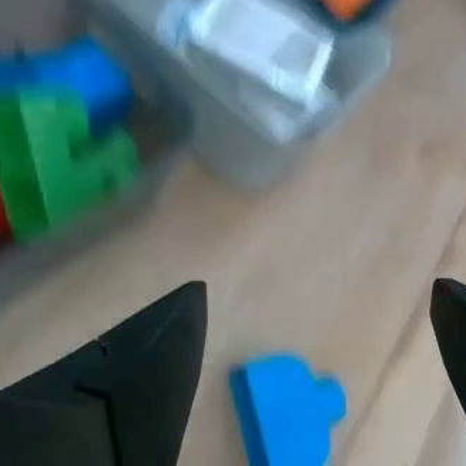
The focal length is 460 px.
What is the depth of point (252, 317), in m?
0.295
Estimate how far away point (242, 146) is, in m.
0.276
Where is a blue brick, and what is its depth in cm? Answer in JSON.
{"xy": [285, 408], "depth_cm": 24.6}
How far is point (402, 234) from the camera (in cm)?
36.8
